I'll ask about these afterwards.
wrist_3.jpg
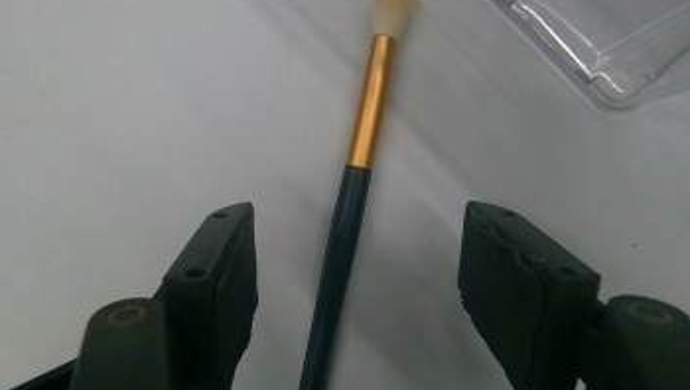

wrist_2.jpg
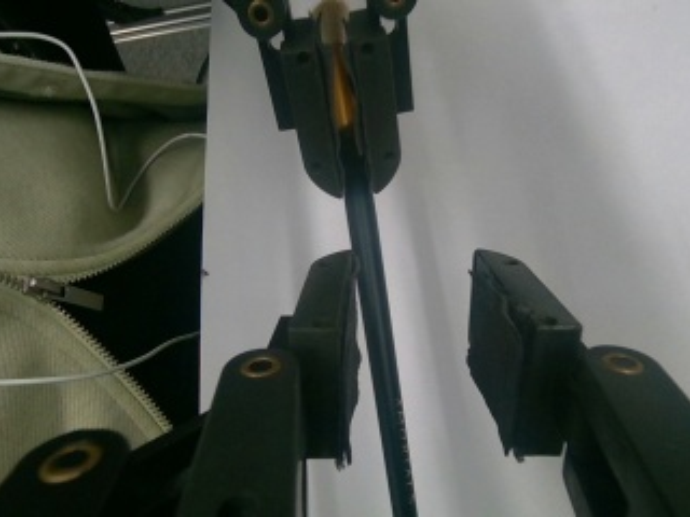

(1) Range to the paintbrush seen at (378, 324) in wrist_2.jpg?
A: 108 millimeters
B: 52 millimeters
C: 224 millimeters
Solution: A: 108 millimeters
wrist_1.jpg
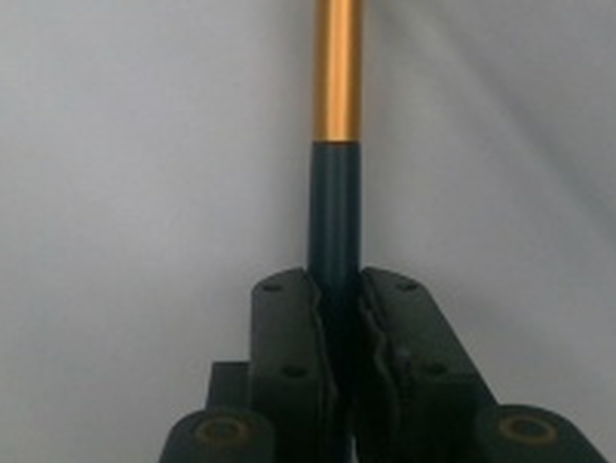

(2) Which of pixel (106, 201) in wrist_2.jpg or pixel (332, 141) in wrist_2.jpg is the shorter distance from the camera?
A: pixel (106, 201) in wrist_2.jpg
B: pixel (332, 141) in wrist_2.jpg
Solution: B: pixel (332, 141) in wrist_2.jpg
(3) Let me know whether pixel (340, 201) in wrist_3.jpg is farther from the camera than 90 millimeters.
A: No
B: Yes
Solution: B: Yes
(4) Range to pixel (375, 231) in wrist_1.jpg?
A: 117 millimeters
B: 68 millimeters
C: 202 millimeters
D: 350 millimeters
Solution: A: 117 millimeters
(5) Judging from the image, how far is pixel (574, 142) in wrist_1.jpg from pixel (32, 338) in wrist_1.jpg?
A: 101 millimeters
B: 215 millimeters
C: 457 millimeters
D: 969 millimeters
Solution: A: 101 millimeters
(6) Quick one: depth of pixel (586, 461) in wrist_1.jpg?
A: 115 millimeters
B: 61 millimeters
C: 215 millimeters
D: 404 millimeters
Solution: B: 61 millimeters
